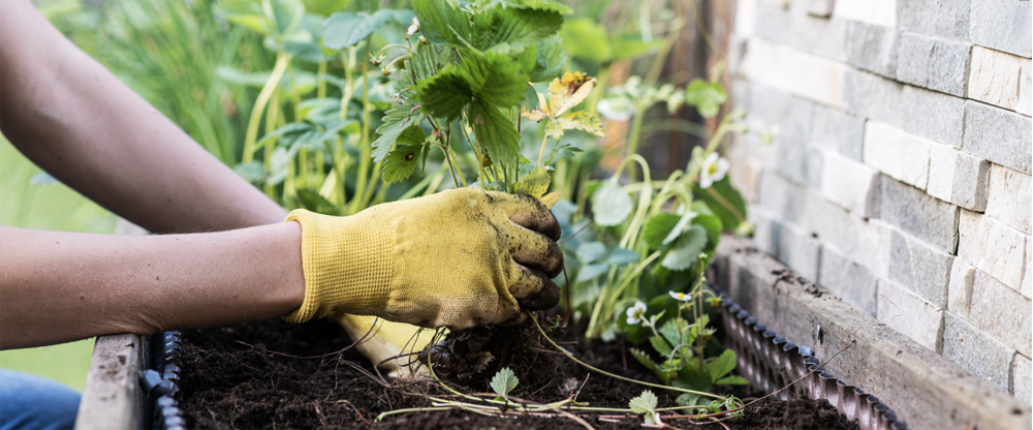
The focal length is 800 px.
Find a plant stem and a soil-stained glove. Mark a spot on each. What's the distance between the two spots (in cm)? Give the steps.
Plant stem: at (616, 375), depth ≈ 65.8 cm
Soil-stained glove: at (433, 260), depth ≈ 59.6 cm
Offset across the image ≈ 17.3 cm
Depth offset = 65.8 - 59.6 = 6.2 cm
Distance = sqrt(offset across the image^2 + depth offset^2) = sqrt(17.3^2 + 6.2^2) = 18.4 cm
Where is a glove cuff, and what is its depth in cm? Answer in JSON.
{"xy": [343, 265], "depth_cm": 58.5}
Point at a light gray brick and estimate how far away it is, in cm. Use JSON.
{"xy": [905, 106], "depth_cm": 67.7}
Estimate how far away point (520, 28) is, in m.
0.552
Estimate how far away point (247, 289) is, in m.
0.579
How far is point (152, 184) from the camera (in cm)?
75.8
